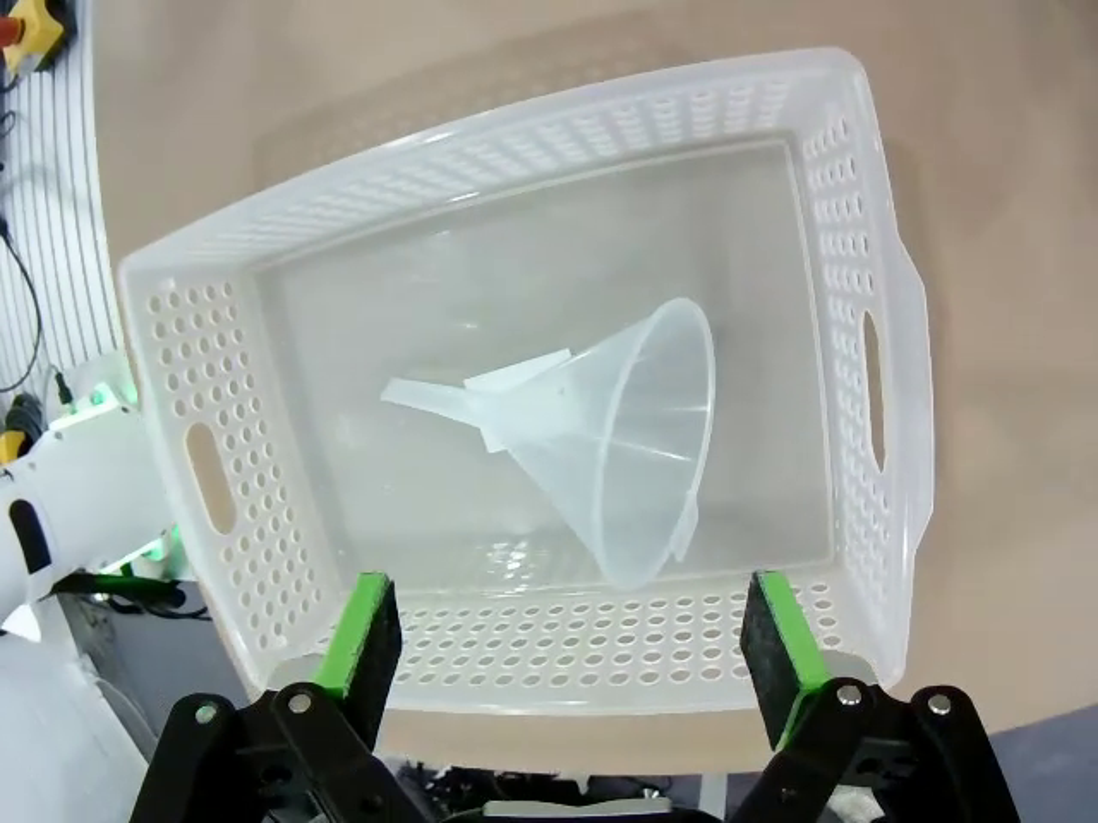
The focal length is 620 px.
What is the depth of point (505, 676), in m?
0.245
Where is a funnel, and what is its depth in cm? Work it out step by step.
Location: (618, 438)
Opposite edges: (544, 357), (607, 580)
Span in pixels = √((607 − 544)² + (580 − 357)²) = 232 px
Physical span ≈ 10.8 cm
Distance from the camera = focal length × physical span ÷ span in pixels = 620 × 10.8 ÷ 232 = 28.9 cm
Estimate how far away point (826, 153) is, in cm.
18.3
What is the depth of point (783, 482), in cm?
25.6
